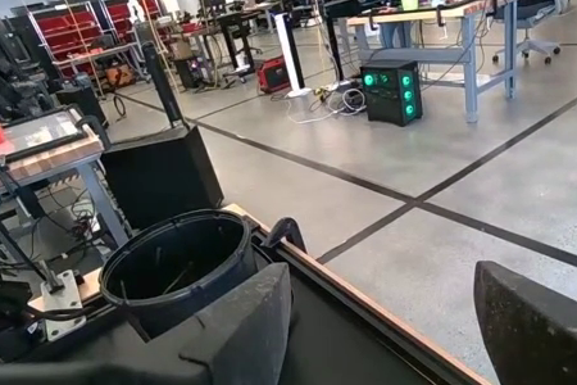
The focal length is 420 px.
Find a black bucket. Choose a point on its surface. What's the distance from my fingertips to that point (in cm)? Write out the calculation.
Where the fingertips would meet: at (380, 285), depth ≈ 10.9 cm
Black bucket: at (183, 262), depth ≈ 57.6 cm
Ahead = object depth - fingertip depth = 57.6 - 10.9 = 46.7 cm
Right of the fingertips ≈ -22.7 cm
Down from the fingertips ≈ 4.8 cm
Distance = √(ahead² + right² + down²) = √(46.7² + (-22.7)² + 4.8²) = 52.1 cm
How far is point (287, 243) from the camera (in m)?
0.687
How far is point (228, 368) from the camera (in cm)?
6.4
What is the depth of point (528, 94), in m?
3.593
